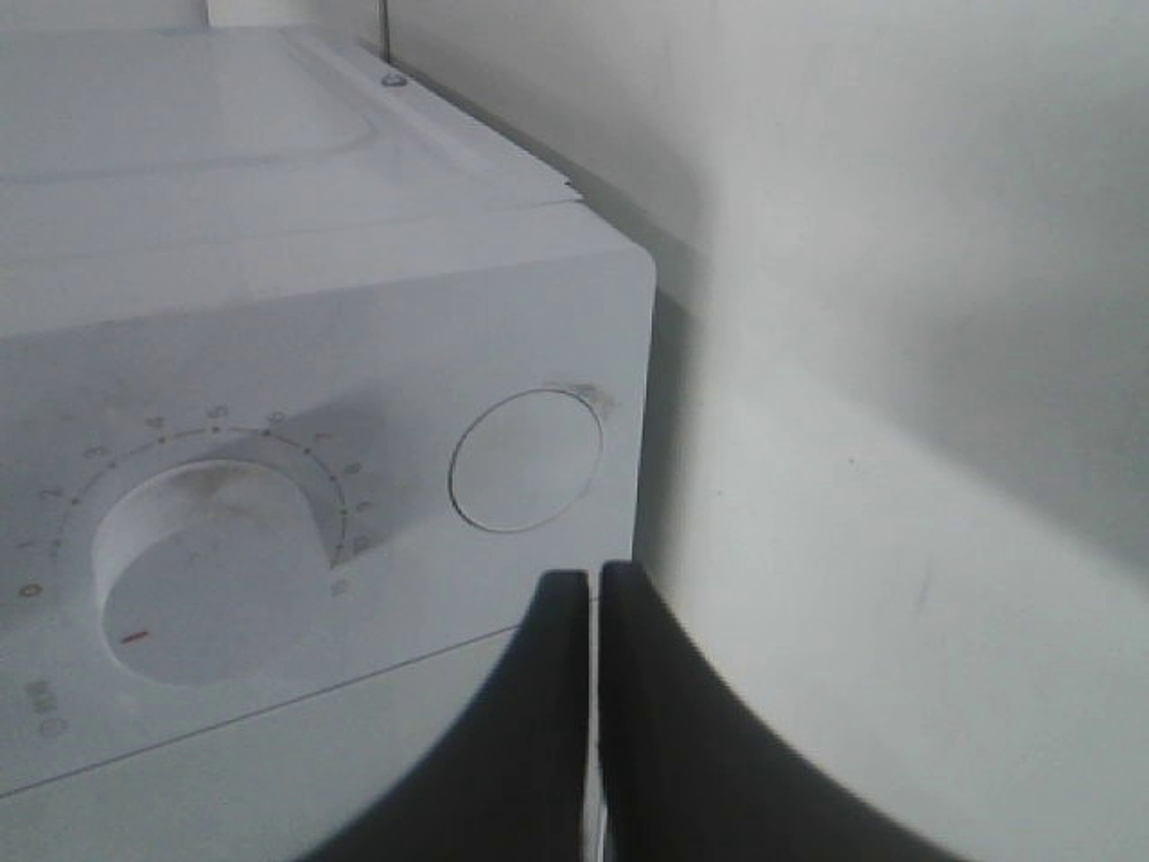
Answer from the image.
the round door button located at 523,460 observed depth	18.9 cm
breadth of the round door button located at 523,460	3.6 cm
